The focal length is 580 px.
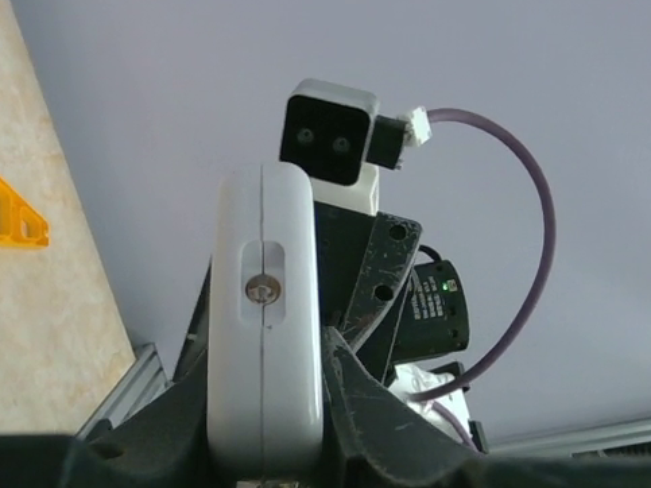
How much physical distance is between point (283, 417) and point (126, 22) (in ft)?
2.786

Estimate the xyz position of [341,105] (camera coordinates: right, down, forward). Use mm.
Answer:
(7, -65, 277)

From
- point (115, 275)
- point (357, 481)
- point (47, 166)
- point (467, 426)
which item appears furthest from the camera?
point (115, 275)

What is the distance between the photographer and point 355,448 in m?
0.081

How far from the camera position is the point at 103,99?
83.4cm

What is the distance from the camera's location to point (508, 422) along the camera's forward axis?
36.83 inches

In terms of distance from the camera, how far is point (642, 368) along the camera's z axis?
903 millimetres

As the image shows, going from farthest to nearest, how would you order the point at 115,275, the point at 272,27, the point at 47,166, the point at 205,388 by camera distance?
the point at 115,275 > the point at 272,27 > the point at 47,166 > the point at 205,388

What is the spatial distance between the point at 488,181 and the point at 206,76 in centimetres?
42.5

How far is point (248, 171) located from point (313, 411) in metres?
0.041

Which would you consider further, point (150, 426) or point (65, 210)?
point (65, 210)

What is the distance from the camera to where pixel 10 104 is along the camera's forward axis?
688 mm

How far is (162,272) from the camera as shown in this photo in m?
0.895

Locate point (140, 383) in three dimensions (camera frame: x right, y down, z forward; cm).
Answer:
(-27.8, 20.9, 84.9)

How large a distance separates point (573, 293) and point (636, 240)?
0.111m

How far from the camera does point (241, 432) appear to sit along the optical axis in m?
0.080

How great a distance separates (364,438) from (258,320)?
24 millimetres

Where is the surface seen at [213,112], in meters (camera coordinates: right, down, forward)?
(-0.162, -0.189, 0.835)

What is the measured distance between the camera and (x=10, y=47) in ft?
2.363

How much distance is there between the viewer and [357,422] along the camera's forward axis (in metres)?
0.092

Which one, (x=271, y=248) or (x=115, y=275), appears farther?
(x=115, y=275)

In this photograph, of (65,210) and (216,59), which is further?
(216,59)

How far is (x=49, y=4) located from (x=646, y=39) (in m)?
0.810
